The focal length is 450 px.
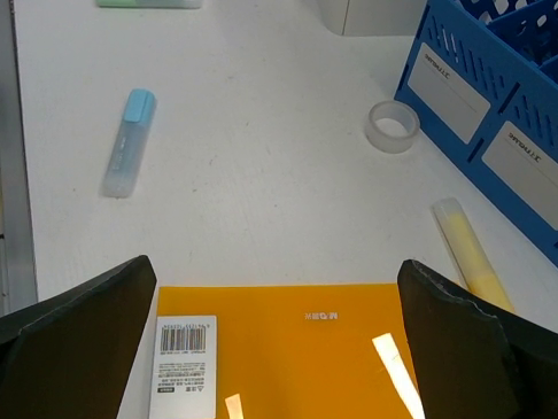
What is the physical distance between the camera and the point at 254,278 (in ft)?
1.163

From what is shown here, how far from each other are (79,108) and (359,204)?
0.932ft

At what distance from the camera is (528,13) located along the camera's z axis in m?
0.361

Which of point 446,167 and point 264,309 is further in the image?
point 446,167

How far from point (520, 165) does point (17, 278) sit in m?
0.410

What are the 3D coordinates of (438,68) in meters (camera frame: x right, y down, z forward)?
(0.140, -0.124, 0.392)

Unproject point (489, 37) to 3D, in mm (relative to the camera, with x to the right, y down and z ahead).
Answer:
(158, -129, 332)

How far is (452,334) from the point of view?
0.101m

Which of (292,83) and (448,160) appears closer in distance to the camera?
(448,160)

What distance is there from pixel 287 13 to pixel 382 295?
0.360 meters

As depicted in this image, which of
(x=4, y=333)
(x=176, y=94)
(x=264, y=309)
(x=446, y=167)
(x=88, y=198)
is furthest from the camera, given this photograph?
(x=176, y=94)

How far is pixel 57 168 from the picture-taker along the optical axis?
404mm

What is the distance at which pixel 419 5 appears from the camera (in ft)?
1.601

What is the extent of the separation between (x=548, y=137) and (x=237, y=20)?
1.176ft

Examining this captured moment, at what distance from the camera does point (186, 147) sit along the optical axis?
42.1 cm

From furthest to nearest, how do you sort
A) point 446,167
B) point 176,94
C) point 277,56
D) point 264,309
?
point 277,56
point 176,94
point 446,167
point 264,309

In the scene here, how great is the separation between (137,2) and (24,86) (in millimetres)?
161

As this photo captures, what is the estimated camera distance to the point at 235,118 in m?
0.443

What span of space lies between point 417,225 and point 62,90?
1.203 feet

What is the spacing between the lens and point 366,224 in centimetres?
38.5

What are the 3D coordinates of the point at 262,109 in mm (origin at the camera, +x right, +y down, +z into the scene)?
(-16, -99, 451)

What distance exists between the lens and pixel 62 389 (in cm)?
9.3

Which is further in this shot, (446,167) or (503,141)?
(446,167)
